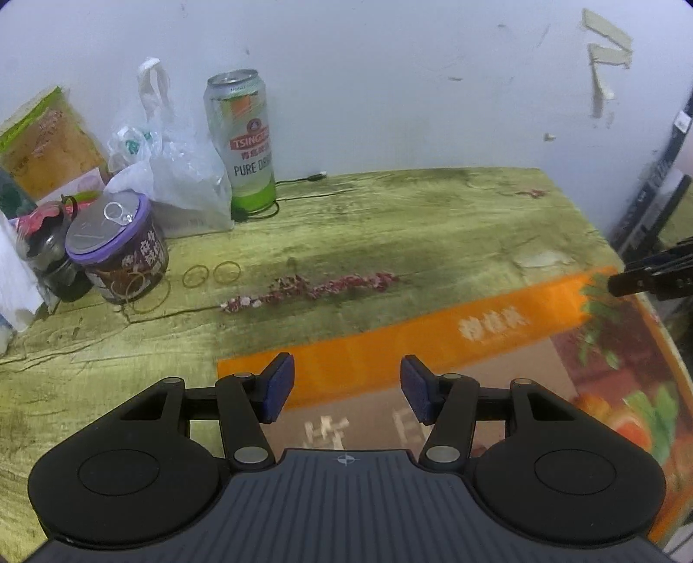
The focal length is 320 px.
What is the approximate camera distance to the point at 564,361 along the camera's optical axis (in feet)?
0.64

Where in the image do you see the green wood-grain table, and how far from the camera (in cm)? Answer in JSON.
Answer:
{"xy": [433, 225], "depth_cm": 36.4}

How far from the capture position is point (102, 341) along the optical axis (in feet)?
0.82

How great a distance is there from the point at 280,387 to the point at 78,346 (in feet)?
0.93

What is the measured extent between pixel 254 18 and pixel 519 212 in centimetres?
40.6

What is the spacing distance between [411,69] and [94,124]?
385mm

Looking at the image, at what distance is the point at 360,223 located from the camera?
0.36m

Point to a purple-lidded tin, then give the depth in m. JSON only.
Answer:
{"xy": [117, 256], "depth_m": 0.238}

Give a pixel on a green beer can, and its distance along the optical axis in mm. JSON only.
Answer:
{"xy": [243, 139], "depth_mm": 287}

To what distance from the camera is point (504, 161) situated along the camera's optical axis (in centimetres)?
46.2

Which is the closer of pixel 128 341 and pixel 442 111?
pixel 128 341

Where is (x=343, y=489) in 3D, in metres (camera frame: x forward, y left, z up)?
(0.051, 0.001, -0.038)

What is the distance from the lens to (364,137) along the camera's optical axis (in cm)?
38.7

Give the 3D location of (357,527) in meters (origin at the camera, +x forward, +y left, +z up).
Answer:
(0.042, -0.002, -0.039)

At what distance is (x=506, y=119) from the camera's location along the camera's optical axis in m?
0.40

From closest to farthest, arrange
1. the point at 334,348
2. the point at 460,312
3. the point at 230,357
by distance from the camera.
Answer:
the point at 334,348 < the point at 460,312 < the point at 230,357

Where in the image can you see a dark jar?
(48, 256)

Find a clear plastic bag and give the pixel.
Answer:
(182, 173)

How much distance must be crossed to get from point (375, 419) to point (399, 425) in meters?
0.01

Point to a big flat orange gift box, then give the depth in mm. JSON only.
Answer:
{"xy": [390, 347], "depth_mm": 198}

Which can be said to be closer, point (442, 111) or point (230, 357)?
point (230, 357)

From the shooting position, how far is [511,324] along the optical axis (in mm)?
213

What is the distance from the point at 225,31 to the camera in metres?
0.24
